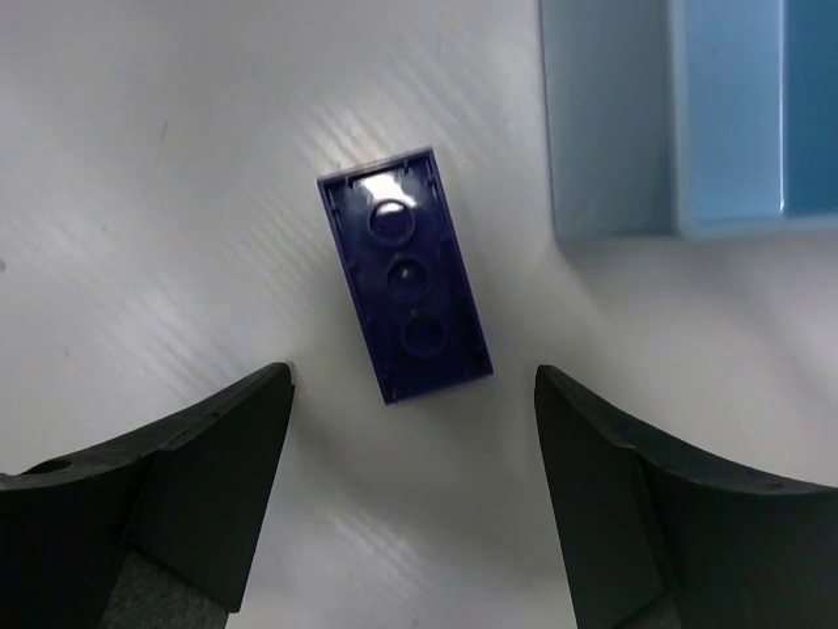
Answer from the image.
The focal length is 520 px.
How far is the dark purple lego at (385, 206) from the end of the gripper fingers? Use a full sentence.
The dark purple lego at (385, 206) lies roughly 4.9 centimeters from the fingertips.

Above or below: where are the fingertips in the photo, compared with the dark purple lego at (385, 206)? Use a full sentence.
The fingertips appear below the dark purple lego at (385, 206) in the photo.

